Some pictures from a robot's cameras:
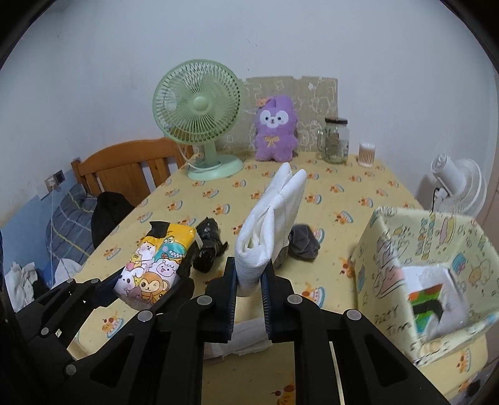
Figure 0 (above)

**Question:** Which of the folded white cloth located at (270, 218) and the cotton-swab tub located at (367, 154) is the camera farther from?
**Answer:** The farther one is the cotton-swab tub.

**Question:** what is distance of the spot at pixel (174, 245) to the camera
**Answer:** It's about 0.135 meters away.

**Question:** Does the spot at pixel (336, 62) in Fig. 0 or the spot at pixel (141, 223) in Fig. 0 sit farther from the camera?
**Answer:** I'd go with the spot at pixel (336, 62) in Fig. 0.

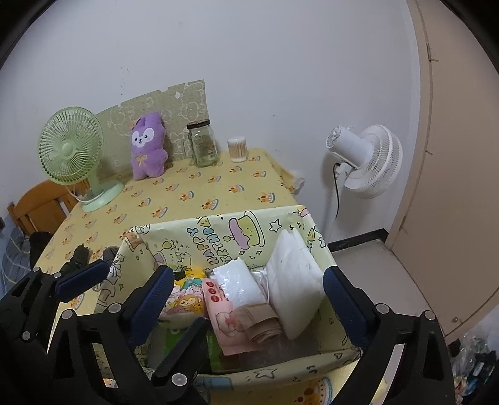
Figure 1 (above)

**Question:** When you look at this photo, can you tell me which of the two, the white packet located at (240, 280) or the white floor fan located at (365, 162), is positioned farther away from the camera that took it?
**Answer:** The white floor fan is the more distant one.

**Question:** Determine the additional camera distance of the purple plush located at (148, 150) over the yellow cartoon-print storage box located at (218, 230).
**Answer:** That's about 0.325 meters.

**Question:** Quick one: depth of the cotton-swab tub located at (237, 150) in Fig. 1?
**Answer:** 0.553 meters, roughly.

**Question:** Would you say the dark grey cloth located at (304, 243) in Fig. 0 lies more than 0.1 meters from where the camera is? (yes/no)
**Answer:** Yes.

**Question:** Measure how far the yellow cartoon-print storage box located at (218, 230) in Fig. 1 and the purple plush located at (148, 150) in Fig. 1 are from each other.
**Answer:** Straight line: 0.484 meters.

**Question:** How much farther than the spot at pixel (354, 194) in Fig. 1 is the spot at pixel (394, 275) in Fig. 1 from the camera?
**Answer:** 0.307 meters, approximately.

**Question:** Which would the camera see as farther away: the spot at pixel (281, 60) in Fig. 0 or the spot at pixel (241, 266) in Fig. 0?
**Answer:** The spot at pixel (281, 60) in Fig. 0, by depth.

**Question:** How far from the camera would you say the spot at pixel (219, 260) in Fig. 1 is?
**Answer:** 0.214 meters from the camera.

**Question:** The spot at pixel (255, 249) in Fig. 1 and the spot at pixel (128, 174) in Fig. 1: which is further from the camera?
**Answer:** The spot at pixel (128, 174) in Fig. 1 is deeper.

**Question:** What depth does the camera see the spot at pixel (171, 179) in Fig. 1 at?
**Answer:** The depth is 0.530 meters.

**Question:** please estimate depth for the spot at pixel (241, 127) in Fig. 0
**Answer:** 0.647 meters.

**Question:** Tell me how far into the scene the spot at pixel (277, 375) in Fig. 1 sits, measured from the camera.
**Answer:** That's 0.073 meters.

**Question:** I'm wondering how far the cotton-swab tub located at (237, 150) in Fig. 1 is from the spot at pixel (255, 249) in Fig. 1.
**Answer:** Straight line: 0.416 meters.

